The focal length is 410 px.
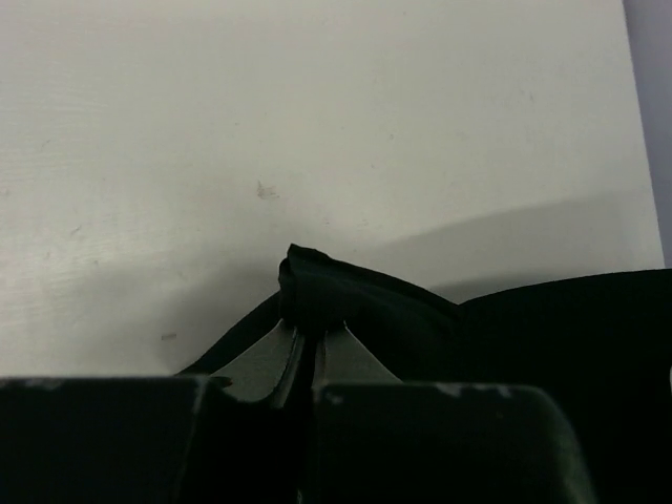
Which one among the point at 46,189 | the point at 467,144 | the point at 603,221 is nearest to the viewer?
the point at 46,189

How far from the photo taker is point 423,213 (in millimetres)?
404

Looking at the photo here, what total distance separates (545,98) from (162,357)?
0.522 m

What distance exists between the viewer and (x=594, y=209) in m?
0.546

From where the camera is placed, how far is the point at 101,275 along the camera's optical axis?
272mm

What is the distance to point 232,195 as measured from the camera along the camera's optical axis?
1.036ft

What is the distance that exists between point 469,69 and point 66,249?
423 mm

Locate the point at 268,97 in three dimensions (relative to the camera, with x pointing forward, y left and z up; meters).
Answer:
(0.335, 0.053, 0.130)

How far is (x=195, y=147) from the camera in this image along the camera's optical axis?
0.305m

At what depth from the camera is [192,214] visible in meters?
0.301

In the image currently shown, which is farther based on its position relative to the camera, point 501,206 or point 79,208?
point 501,206

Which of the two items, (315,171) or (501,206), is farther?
(501,206)

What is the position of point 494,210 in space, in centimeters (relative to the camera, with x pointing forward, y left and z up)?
(45.2, -17.6, 5.1)

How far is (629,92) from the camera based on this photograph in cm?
61.4

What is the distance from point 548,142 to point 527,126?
41 millimetres

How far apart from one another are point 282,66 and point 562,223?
1.265 ft

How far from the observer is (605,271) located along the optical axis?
0.551 metres
